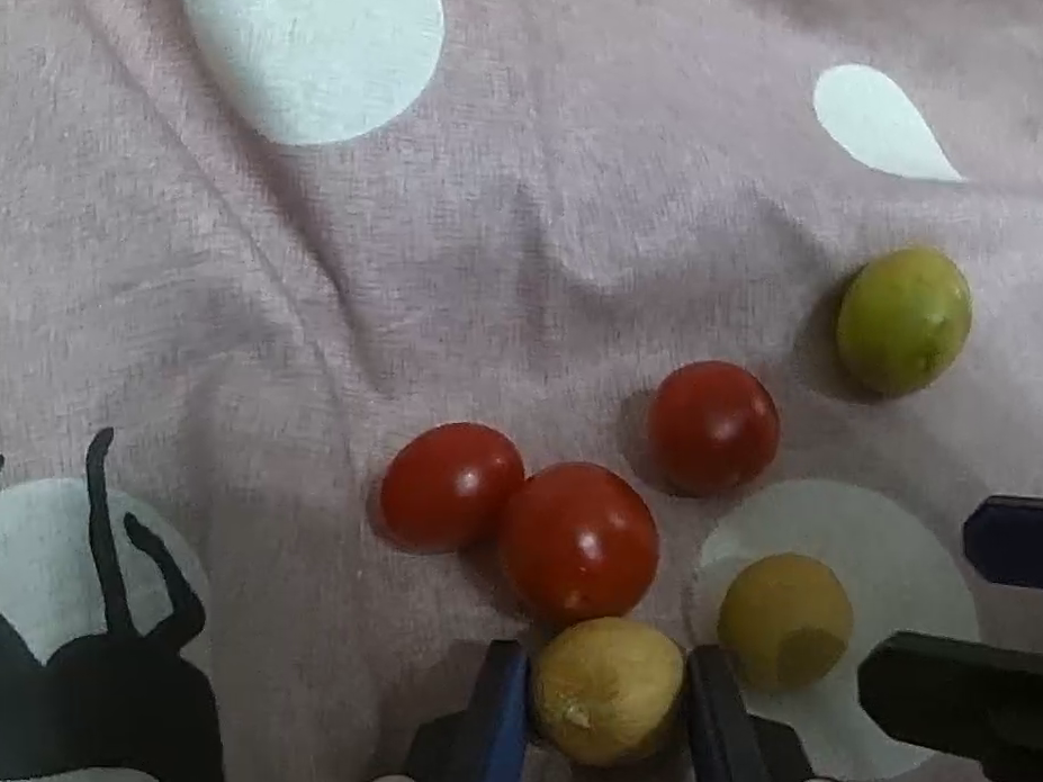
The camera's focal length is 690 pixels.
Q: If the photo were read like a map with north at the top, which of the yellowish fruit at pixel (x=611, y=677) or the yellow-green fruit at pixel (x=905, y=312) would be further south?
A: the yellowish fruit
Q: To decrease the gap between the yellowish fruit at pixel (x=611, y=677) and the yellow-green fruit at pixel (x=905, y=312) by moving only the yellowish fruit at pixel (x=611, y=677), do I sweep it right or left in the image?
A: right
Q: An instruction says 'move ___ from the yellow-green fruit at pixel (x=905, y=312) to reach the yellowish fruit at pixel (x=611, y=677)' in the camera's view. Which word would make it wrong, left or right?
A: right
Q: If the robot must leave behind whichever item appears nearer the top of the photo, which of the yellowish fruit at pixel (x=611, y=677) or the yellow-green fruit at pixel (x=905, y=312) does it take?
A: the yellowish fruit
